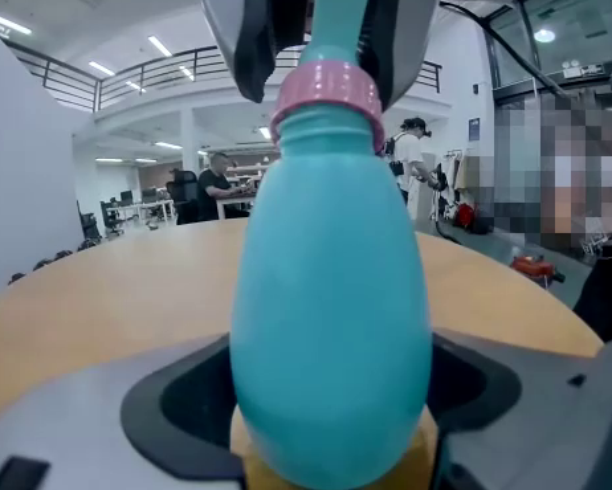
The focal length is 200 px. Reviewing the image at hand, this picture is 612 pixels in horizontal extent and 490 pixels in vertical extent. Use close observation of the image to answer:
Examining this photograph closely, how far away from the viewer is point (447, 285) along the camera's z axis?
225 millimetres

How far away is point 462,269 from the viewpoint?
0.849 ft

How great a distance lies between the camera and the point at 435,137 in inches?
143.67

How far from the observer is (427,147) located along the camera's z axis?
380.1 cm

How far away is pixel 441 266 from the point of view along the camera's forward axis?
27.6cm

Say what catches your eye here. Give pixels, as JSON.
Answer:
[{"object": "teal spray bottle", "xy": [329, 321]}]

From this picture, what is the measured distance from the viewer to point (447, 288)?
0.22 metres

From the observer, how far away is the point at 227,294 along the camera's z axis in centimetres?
24.2

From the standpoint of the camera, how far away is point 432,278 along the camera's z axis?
0.802 feet
